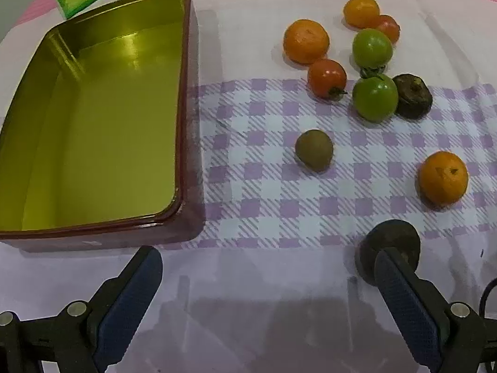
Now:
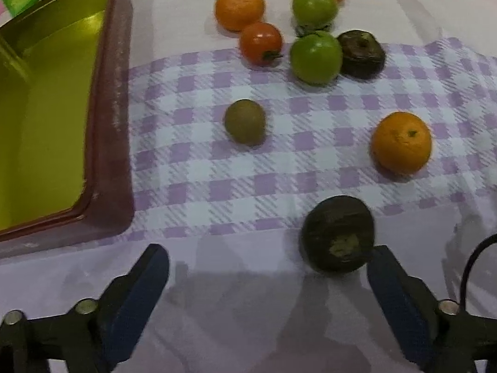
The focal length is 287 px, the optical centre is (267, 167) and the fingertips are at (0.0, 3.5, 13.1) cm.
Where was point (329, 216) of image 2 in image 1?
[387, 236]
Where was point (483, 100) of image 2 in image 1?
out of view
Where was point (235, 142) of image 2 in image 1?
[304, 167]
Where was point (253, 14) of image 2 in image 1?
[319, 50]
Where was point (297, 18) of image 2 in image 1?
[357, 57]
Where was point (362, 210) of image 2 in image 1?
[413, 233]
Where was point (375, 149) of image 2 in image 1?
[420, 182]
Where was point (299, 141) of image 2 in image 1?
[358, 170]
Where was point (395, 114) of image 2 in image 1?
[440, 153]
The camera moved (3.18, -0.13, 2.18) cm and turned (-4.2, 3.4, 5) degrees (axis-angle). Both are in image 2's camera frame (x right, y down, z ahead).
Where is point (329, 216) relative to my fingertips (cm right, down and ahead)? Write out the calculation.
Same point in image 1: (387, 236)
Lens distortion: too large to triangulate
Depth ≈ 13.0 cm
Right of the camera = (x - centre x) * depth / focal length = (329 - 267) * 13.0 / 287 = 2.8 cm
Down from the camera = (y - centre y) * depth / focal length = (216 - 167) * 13.0 / 287 = 2.2 cm
From the fingertips = (right, down, depth) - fingertips = (2.8, 2.2, 13.0) - (0.0, 3.5, 13.1) = (2.8, -1.3, -0.1) cm
Between the fingers? maybe
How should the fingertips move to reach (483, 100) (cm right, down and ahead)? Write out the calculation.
Same point in image 1: out of view, so can't triangulate
Depth ≈ 17.4 cm
Right of the camera ≈ 17.0 cm
Down from the camera ≈ -5.2 cm
From the fingertips = (right, down, depth) - fingertips = (17.0, -5.2, 17.4) - (0.0, 3.5, 13.1) = (17.0, -8.7, 4.3) cm
Between the fingers? no
